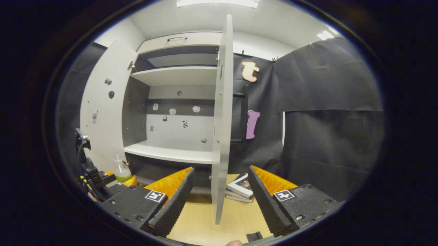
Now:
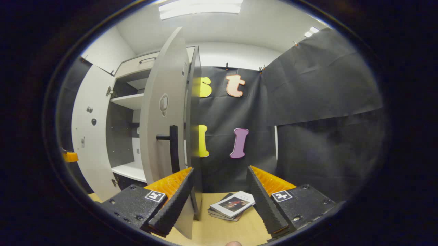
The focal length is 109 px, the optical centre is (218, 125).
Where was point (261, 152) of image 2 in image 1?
[270, 135]
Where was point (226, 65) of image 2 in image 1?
[242, 52]
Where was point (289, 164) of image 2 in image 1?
[295, 148]
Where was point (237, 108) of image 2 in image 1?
[251, 92]
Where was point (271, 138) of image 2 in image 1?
[278, 123]
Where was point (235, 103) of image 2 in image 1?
[249, 86]
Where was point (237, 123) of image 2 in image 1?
[251, 105]
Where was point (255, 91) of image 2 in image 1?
[268, 78]
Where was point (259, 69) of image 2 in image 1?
[272, 59]
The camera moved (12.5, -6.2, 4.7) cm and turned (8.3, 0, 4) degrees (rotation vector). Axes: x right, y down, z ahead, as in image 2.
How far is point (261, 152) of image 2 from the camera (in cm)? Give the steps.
Same point in image 1: (270, 135)
Lens distortion: too large to triangulate
Depth by eye ≈ 99.4 cm
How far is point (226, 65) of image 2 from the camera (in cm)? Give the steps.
Same point in image 1: (242, 52)
Lens distortion: too large to triangulate
Depth by eye ≈ 104.3 cm
